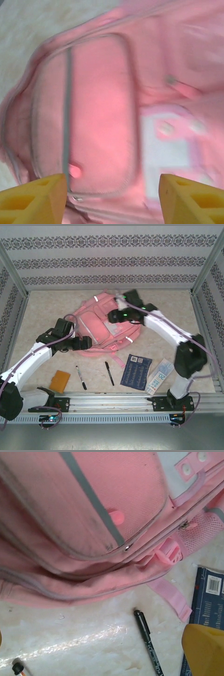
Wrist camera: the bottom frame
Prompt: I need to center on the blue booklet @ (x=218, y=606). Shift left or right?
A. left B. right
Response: B

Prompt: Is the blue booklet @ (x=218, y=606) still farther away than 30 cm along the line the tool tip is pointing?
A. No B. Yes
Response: A

